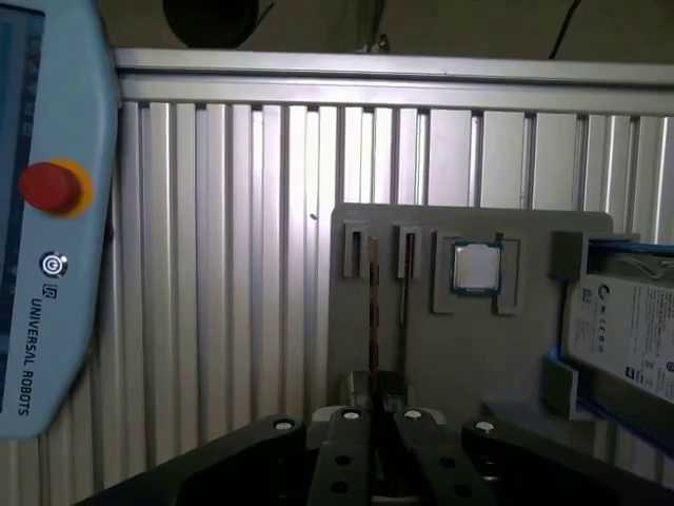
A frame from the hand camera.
What is the range offset of the spot at pixel (99,419) behind the teach pendant at pixel (42,231)? A rough figure will do. Spell it out.

Five centimetres

Let me check the distance from the processor chip at pixel (476,270) to the teach pendant at pixel (42,231). A rough figure will do. Spell it out.

Twenty-nine centimetres

i need the depth for the spot at pixel (40,370)
A rough figure will do. Spell it out.

Twenty-seven centimetres

